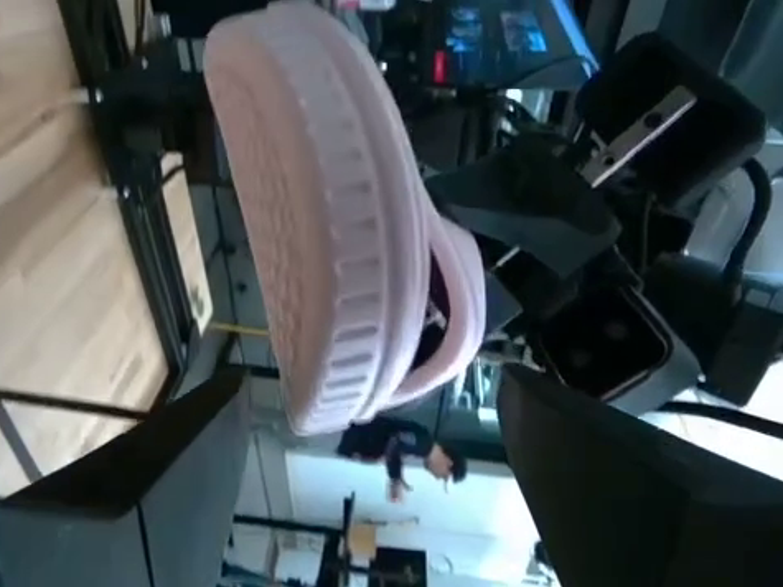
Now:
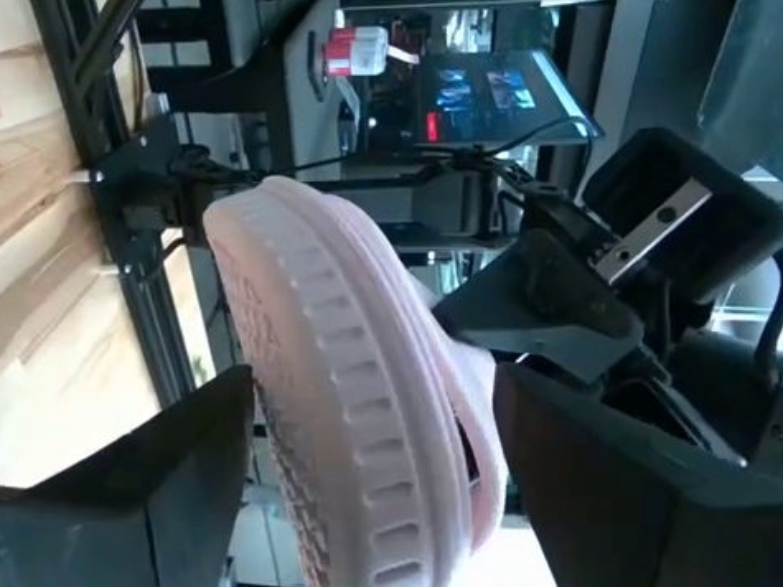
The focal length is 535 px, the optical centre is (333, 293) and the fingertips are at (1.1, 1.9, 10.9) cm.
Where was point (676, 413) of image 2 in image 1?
[648, 317]
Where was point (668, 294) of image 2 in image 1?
[649, 208]
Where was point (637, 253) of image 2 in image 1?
[620, 157]
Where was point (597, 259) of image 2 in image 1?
[583, 165]
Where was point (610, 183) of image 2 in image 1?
[604, 90]
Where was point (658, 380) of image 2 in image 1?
[632, 286]
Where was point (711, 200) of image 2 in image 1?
[695, 105]
